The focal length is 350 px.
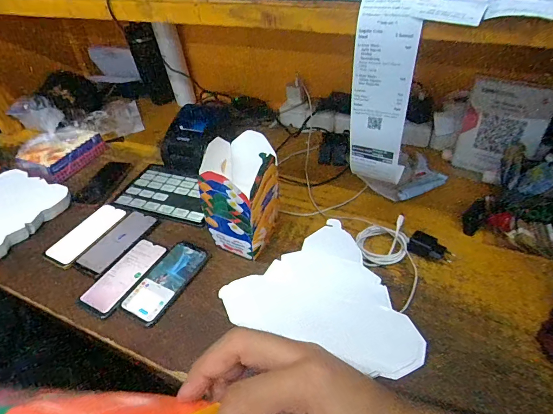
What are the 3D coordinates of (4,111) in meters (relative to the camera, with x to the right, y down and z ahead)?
(-0.810, -0.285, 1.052)

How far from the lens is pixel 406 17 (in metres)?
0.43

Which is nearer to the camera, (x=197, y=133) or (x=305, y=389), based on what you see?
(x=305, y=389)

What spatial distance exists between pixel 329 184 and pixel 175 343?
47.5cm

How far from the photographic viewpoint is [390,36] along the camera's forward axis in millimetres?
443

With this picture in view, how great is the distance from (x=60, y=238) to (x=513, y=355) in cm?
82.9

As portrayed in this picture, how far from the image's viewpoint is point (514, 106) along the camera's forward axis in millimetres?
657

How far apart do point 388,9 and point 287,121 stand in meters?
0.57

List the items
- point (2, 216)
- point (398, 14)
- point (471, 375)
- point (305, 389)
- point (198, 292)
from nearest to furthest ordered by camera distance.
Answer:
1. point (305, 389)
2. point (398, 14)
3. point (471, 375)
4. point (198, 292)
5. point (2, 216)

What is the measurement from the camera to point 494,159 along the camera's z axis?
747mm

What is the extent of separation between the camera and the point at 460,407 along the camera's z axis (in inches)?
18.16

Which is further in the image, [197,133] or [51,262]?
[197,133]

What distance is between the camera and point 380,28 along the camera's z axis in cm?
44.3

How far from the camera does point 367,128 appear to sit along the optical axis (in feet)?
1.76

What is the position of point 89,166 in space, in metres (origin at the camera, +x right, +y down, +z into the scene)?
(-0.489, -0.107, 0.924)

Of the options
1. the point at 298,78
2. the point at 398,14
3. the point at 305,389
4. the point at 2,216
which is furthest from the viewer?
the point at 298,78

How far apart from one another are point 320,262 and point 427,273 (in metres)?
0.19

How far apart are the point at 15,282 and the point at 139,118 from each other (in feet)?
1.91

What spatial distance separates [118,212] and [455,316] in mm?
689

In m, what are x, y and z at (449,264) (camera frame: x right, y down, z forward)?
(0.303, 0.101, 0.619)

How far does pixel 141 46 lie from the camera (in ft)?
3.39

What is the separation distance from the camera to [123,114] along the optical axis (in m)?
1.06

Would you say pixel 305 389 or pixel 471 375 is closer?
pixel 305 389
